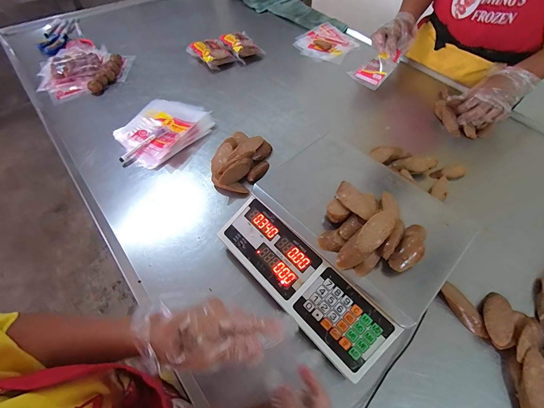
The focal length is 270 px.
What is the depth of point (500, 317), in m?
0.446
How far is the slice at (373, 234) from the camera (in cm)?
38.0
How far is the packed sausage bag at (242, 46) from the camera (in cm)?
94.2
